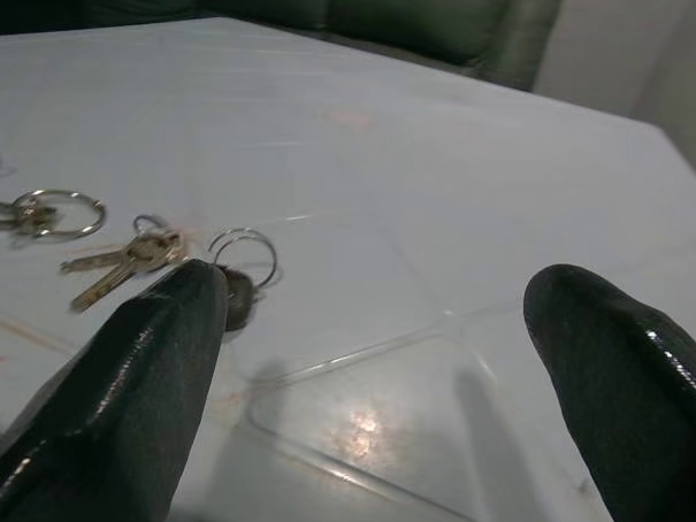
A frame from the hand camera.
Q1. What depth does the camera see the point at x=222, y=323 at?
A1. Seen from the camera, the point at x=222, y=323 lies at a depth of 4.0 inches.

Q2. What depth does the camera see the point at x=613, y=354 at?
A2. Seen from the camera, the point at x=613, y=354 lies at a depth of 2.9 inches.

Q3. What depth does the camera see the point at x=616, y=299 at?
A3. Seen from the camera, the point at x=616, y=299 lies at a depth of 3.1 inches.

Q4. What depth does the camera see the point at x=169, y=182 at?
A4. Seen from the camera, the point at x=169, y=182 lies at a depth of 11.5 inches.

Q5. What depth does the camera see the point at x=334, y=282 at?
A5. Seen from the camera, the point at x=334, y=282 lies at a depth of 9.4 inches.

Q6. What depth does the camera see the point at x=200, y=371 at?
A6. Seen from the camera, the point at x=200, y=371 lies at a depth of 3.3 inches.

